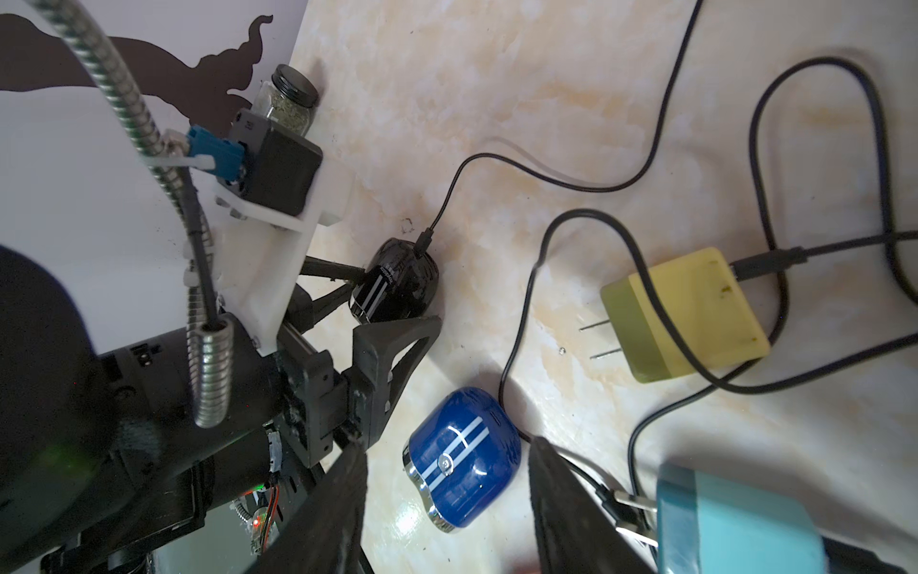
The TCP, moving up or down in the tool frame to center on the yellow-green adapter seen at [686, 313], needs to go 2.0 cm up.
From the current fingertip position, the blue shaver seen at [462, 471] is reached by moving 0.7 cm right, 7.9 cm down and 5.0 cm forward.
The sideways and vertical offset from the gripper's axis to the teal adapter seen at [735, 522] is 10.2 cm right and 3.7 cm down.
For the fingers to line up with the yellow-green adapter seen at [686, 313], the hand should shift 9.2 cm right.
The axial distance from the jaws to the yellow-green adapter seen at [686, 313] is 4.4 cm.
